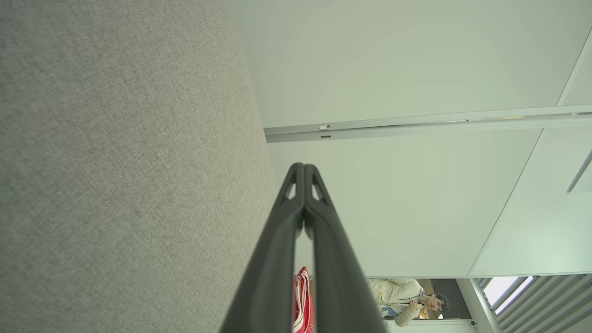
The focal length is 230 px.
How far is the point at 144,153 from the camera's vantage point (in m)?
0.157

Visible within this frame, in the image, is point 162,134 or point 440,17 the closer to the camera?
point 162,134

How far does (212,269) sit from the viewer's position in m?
0.231

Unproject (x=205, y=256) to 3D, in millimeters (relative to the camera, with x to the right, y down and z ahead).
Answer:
(-89, 94, 219)

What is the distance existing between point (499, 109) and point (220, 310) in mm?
907

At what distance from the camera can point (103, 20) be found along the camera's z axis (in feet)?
0.420

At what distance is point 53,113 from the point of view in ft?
0.341

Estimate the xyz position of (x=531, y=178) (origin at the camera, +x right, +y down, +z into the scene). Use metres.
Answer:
(0.882, 0.067, 0.815)

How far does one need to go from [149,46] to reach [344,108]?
0.632 meters

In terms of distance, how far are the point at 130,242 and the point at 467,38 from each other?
2.712ft

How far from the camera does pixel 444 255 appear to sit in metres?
1.108

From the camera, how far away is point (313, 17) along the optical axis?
579mm

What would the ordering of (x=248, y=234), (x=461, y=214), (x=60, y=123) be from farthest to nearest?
(x=461, y=214) → (x=248, y=234) → (x=60, y=123)

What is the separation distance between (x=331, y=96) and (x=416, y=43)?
26.8 cm

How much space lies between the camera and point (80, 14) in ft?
0.376

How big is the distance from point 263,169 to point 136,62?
28.0 centimetres

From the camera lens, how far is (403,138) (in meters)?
0.776

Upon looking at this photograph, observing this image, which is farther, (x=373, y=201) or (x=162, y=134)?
(x=373, y=201)

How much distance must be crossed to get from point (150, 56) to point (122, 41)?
0.023 meters

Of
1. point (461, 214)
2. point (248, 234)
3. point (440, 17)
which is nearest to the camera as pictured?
point (248, 234)

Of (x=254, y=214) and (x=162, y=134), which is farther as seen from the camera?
(x=254, y=214)

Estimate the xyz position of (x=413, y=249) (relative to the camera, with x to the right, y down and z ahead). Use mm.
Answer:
(573, 438, 1101)

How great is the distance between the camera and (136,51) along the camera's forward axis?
0.151 m
